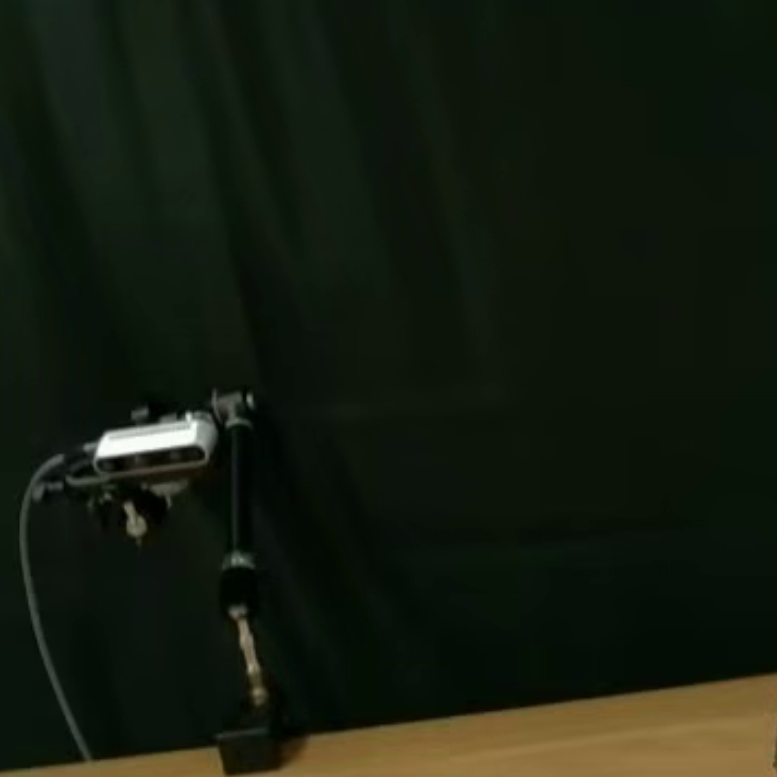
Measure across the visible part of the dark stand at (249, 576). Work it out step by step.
True size ≈ 31.7 cm
Endpoints: (248, 393), (251, 771)
Size in the image = √((251 - 248)² + (771 - 393)²) = 378 px
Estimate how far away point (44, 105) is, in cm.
75.2
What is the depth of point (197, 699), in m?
0.803
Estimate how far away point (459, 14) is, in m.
0.693
